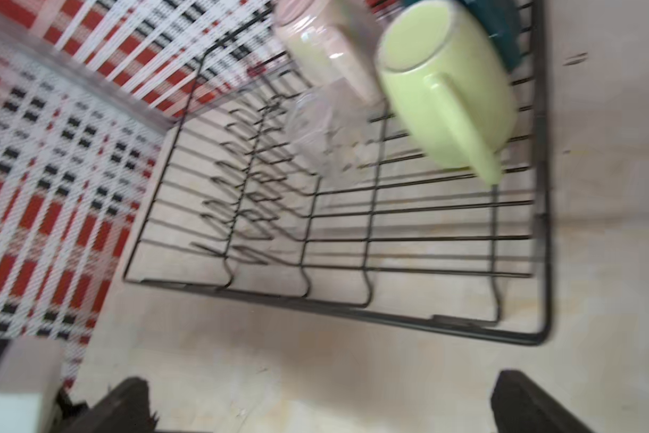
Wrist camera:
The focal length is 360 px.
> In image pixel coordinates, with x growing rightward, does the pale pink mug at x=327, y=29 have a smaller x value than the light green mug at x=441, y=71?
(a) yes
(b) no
a
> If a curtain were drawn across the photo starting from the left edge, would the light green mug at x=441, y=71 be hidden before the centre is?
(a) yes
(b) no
b
